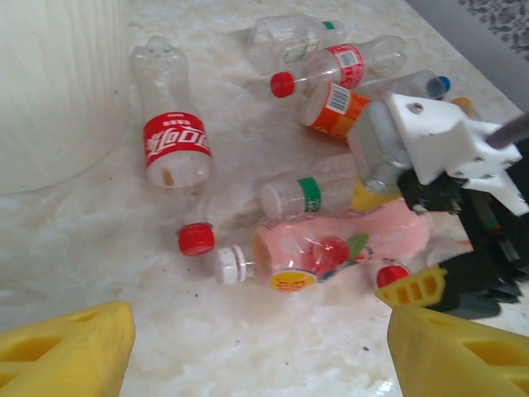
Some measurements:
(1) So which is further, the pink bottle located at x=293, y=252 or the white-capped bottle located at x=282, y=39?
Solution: the white-capped bottle
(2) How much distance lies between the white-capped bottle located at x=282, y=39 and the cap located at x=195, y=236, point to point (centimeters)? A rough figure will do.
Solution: about 30 centimeters
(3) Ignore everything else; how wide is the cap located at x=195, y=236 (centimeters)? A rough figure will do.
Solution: about 3 centimeters
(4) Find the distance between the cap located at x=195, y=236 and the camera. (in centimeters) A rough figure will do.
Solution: about 27 centimeters
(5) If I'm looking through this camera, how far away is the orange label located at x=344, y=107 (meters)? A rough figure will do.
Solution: about 0.38 meters
